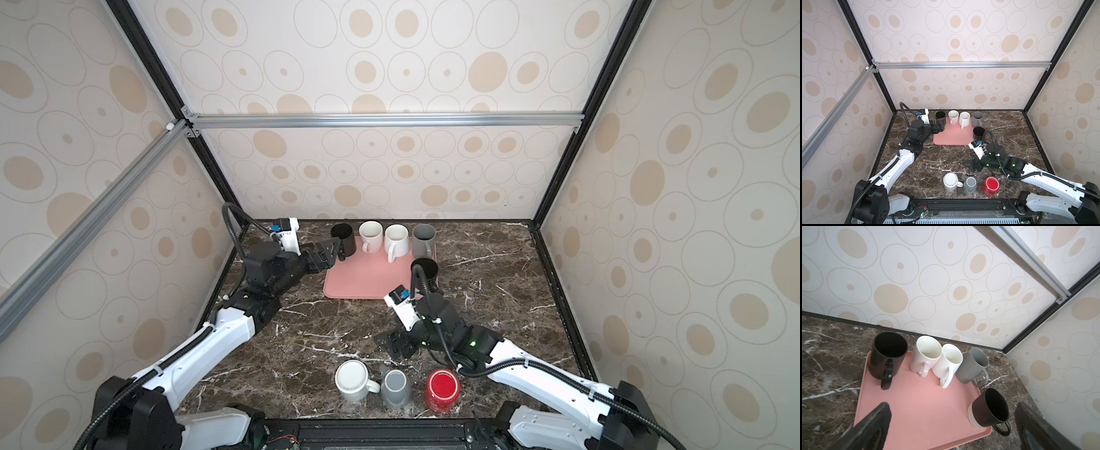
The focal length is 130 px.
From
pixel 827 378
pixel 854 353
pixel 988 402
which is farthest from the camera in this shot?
pixel 988 402

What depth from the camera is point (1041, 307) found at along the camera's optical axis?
67.8 centimetres

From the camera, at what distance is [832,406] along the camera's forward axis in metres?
0.261

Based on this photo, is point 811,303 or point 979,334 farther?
point 979,334

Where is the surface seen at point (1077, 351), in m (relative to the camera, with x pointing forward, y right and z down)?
(0.594, 0.607, 0.062)

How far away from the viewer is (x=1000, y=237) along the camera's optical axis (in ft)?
1.138

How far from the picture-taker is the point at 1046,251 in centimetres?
45.0

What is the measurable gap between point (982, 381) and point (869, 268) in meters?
0.548

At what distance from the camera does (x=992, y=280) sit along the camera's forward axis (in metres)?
0.484

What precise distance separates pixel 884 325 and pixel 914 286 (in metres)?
0.192

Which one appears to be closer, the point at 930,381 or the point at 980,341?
the point at 930,381

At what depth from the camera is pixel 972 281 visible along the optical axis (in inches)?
18.38

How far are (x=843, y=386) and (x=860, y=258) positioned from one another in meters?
0.304

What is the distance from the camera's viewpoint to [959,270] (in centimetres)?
42.3

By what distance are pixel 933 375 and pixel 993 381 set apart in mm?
308

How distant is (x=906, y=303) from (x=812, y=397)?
0.327 meters

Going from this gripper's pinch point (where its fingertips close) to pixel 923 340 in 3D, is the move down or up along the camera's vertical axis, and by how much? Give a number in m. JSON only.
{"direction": "up", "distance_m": 0.042}

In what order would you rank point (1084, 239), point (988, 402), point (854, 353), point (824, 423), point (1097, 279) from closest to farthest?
point (824, 423)
point (854, 353)
point (988, 402)
point (1084, 239)
point (1097, 279)

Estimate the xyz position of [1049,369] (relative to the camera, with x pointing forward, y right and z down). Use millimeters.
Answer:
(672, 535, 156)

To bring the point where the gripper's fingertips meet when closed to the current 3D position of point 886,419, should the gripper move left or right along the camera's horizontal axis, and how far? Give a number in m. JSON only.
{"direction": "left", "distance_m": 0.046}

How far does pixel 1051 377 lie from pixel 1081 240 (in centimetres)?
57.3

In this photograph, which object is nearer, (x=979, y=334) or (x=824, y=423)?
(x=824, y=423)

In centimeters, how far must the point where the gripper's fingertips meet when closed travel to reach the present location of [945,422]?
31.0

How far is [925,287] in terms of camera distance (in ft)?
1.426

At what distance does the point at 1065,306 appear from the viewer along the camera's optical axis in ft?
2.151

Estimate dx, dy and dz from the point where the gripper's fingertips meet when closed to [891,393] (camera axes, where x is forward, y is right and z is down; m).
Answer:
(0.236, -0.157, 0.086)

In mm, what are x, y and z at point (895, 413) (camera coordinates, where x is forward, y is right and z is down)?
(306, -135, 172)
